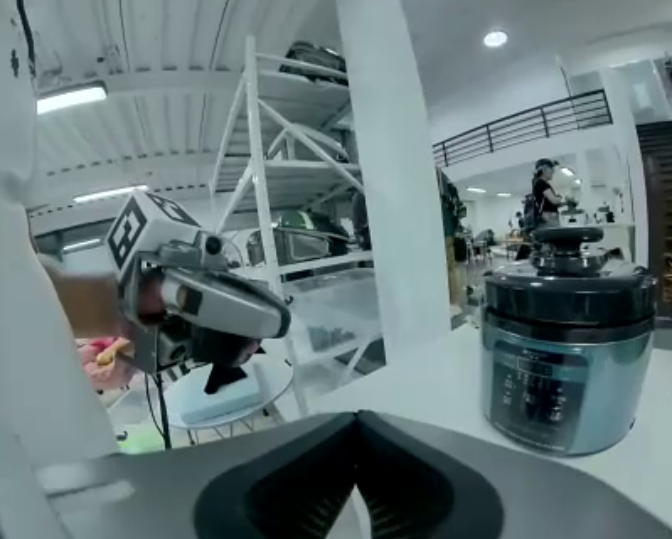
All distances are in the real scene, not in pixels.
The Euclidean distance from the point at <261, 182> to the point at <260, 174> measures 3.3cm.
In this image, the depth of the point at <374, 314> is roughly 126.1cm.
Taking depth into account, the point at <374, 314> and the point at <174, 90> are 257.4cm apart.
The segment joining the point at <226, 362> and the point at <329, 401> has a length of 33.0cm.
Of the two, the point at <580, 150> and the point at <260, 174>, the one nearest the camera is the point at <260, 174>.
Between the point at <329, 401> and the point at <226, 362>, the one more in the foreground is the point at <226, 362>.
